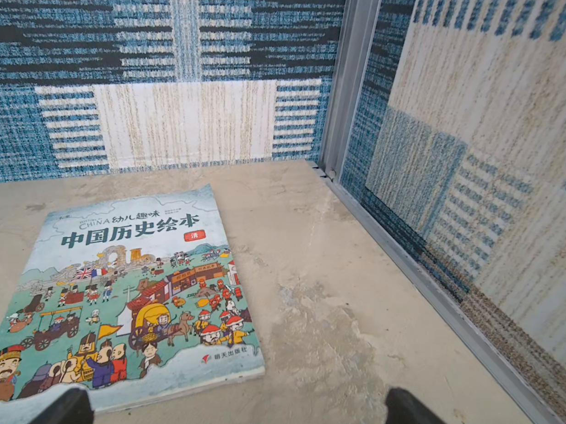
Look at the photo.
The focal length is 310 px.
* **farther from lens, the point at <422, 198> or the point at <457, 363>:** point at <422, 198>
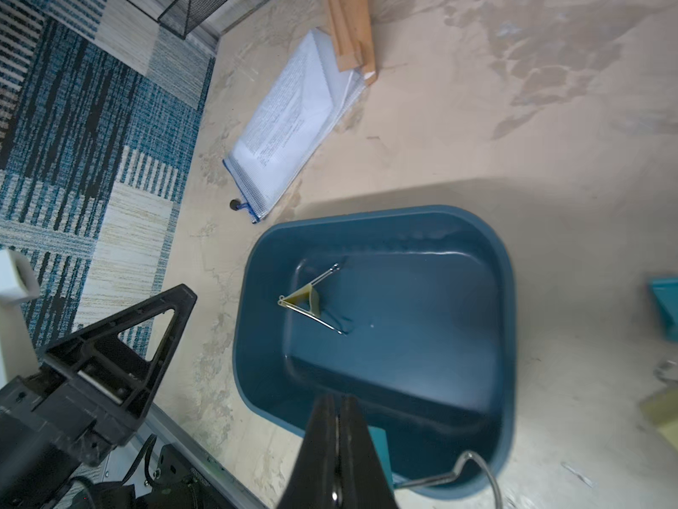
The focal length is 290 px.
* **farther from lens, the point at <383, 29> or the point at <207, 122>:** point at <207, 122>
